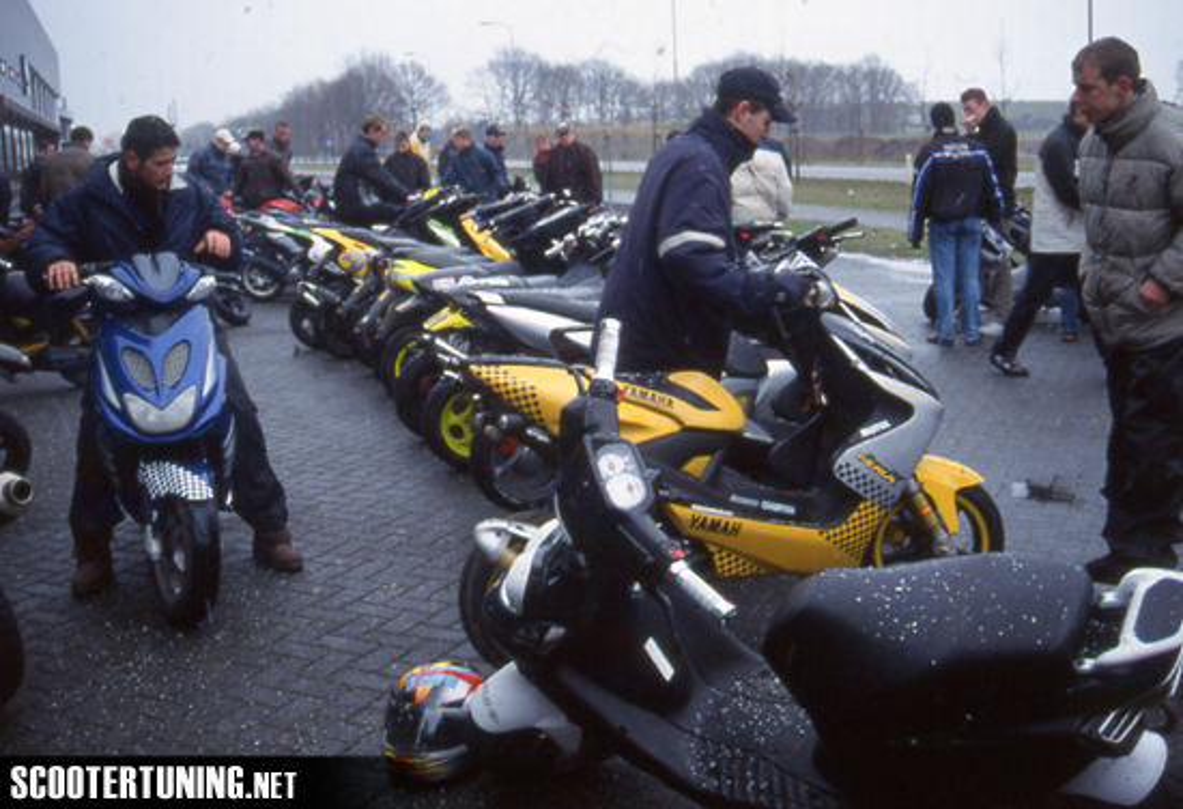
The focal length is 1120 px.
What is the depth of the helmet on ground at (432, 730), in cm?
298.2
